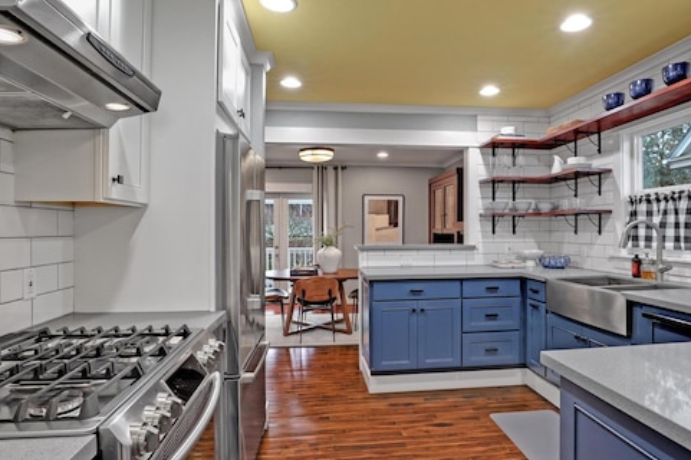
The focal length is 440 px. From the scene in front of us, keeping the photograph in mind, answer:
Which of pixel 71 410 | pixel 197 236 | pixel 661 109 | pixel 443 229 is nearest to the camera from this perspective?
pixel 71 410

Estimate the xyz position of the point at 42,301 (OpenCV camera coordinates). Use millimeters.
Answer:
(-1112, 261, 1709)

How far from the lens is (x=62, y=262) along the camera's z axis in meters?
1.83

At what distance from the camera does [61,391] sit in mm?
1002

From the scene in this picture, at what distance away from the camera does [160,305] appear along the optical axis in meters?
1.92

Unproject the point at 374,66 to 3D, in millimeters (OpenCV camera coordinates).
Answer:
(210, -1162, 3150)

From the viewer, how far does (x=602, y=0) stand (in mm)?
2165

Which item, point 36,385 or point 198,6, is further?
point 198,6

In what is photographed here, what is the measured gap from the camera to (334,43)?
277cm

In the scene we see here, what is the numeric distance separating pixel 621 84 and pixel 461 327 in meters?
2.18

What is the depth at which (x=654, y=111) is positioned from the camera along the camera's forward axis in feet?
9.48

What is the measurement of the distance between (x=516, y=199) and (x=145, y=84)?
361 cm

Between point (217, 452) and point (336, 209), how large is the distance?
5.81 m

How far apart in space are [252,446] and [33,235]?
1365 millimetres

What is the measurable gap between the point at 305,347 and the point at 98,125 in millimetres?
3521

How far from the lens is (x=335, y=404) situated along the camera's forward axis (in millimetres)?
3129

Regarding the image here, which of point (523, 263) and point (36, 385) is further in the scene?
point (523, 263)

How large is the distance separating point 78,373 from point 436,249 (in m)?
3.35

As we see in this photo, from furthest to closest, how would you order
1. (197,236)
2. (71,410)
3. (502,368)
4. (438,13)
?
(502,368) > (438,13) > (197,236) > (71,410)

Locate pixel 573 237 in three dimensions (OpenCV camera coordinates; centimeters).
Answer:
(202, 7, 382)

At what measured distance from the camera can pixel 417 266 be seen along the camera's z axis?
13.2ft

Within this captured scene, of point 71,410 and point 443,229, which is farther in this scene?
point 443,229

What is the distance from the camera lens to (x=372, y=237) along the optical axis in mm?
7397
